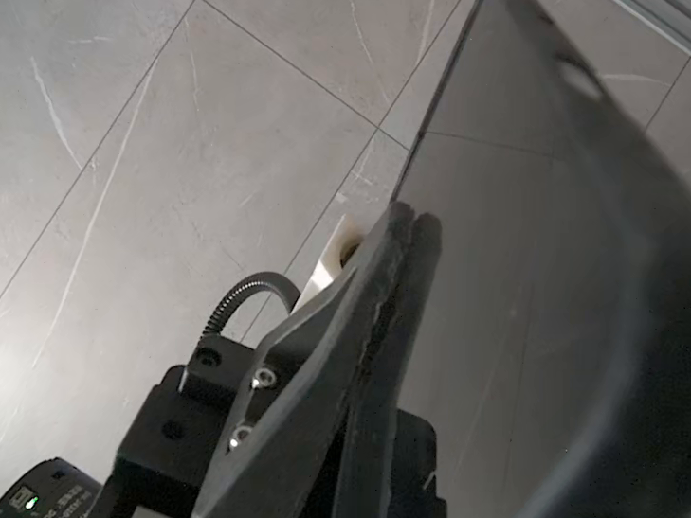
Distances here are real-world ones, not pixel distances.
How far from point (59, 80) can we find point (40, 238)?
0.16m

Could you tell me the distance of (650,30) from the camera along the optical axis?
0.71m

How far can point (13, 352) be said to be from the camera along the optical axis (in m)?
0.69

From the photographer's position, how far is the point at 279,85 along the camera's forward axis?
28.17 inches

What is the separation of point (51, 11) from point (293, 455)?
0.73m

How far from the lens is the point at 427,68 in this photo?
2.349ft

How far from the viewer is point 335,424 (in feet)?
0.44

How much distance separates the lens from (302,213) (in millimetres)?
704

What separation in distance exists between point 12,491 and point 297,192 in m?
0.51

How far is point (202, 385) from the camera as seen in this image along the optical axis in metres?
0.18

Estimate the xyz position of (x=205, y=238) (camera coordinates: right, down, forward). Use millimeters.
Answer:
(-154, -21, 702)

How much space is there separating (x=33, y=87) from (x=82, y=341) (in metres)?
0.27

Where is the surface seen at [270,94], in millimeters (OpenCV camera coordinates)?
(-83, -171, 715)

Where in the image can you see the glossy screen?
(513, 253)

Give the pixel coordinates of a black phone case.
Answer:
(660,313)

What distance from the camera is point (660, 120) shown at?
2.313 feet
